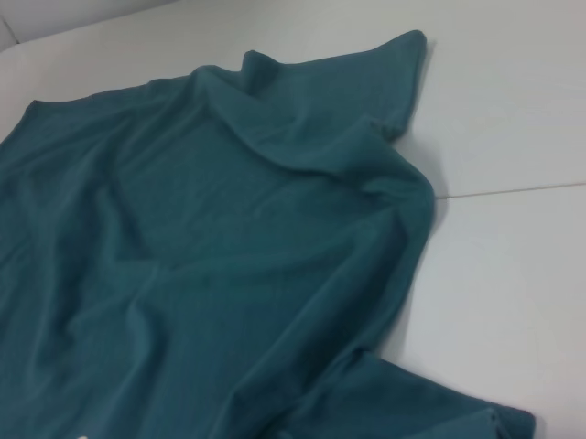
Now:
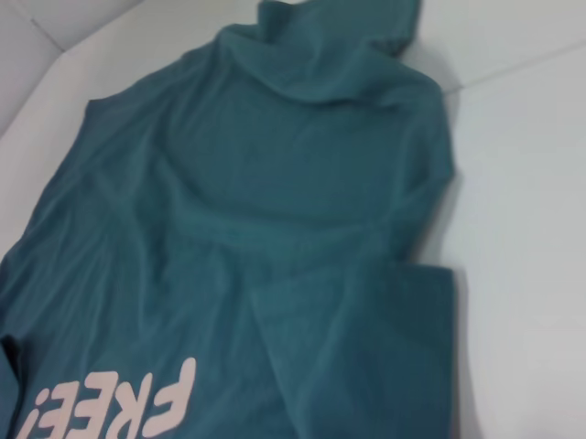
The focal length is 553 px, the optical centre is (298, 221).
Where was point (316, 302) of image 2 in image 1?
[254, 406]
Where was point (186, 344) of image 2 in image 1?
[82, 421]
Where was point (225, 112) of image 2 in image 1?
[187, 153]
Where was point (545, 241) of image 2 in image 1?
[536, 397]
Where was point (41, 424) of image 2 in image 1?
out of view
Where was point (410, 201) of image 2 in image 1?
[384, 308]
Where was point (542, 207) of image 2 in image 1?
[535, 354]
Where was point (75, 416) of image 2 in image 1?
out of view
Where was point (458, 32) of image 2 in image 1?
[454, 137]
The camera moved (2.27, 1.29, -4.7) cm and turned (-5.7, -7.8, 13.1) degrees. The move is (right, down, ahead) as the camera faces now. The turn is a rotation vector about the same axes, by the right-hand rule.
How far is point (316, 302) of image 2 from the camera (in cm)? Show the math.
Match in image 1: (254, 406)
Lens distortion: small
Without the rotation = (254, 406) rotated by (5.7, 7.8, -13.1) degrees = (365, 344)
Disparity in x = 365 - 316 = 49 px
Pixels from centre = 365 - 298 = 67 px
Depth = (focal length * move right - pixels from centre * move ahead) / disparity = (553 * 2.27 - 67 * (-4.7)) / 49 = (1255.31 - (-314.9)) / 49 = 1570.21 / 49 = 32.0 cm
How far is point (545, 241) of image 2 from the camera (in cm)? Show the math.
Match in image 1: (536, 397)
Lens distortion: small
Without the rotation = (536, 397) rotated by (5.7, 7.8, -13.1) degrees = (655, 280)
Disparity in x = 655 - 545 = 110 px
Pixels from centre = 655 - 298 = 357 px
Depth = (focal length * move right - pixels from centre * move ahead) / disparity = (553 * 2.27 - 357 * (-4.7)) / 110 = (1255.31 - (-1677.9)) / 110 = 2933.21 / 110 = 26.7 cm
